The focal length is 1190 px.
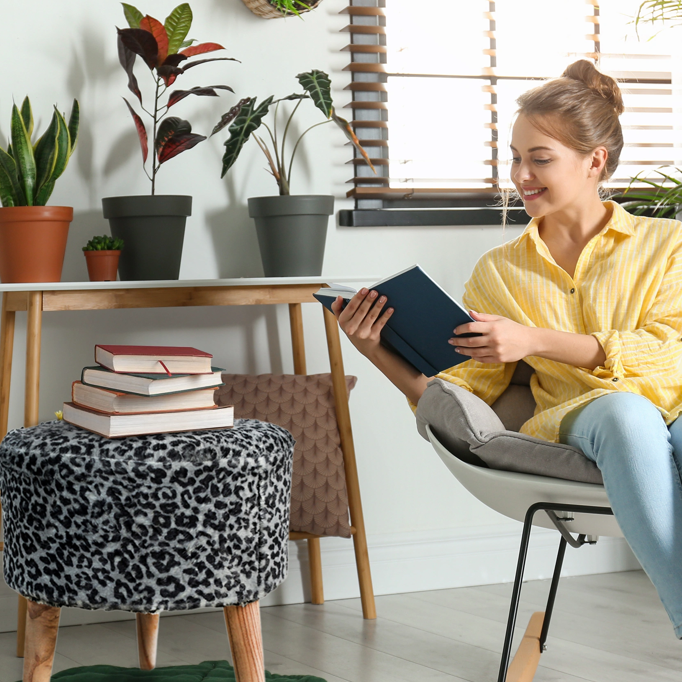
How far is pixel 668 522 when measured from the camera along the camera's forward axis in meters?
1.62

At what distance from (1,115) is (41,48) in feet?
0.57

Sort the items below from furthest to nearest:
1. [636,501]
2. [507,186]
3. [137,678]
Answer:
[507,186] → [137,678] → [636,501]

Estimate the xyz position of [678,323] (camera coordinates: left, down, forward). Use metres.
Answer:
(-0.56, -0.03, 1.93)

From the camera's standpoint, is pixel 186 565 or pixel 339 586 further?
pixel 339 586

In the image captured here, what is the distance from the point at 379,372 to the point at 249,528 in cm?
117

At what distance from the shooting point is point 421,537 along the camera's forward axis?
2956 mm

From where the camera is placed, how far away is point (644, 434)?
65.4 inches

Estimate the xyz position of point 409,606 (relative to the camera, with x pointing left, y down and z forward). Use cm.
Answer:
(-16, 62, 277)

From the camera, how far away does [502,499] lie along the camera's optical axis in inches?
74.6

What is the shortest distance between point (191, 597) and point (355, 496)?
0.95 metres

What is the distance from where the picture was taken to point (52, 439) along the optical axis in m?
1.82

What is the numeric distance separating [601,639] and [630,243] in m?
0.88

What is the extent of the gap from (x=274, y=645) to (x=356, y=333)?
0.81 meters

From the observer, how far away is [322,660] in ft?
7.58

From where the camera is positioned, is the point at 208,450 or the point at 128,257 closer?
the point at 208,450

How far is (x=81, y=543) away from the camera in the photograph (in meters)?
1.77

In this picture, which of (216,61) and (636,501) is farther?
(216,61)

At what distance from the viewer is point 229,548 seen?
5.89 feet

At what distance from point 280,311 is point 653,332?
1.16m

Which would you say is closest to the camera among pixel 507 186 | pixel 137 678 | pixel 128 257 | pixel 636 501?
pixel 636 501

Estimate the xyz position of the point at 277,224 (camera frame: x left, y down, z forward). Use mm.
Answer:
(139, -255, 2616)

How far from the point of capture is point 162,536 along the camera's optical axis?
1763 millimetres
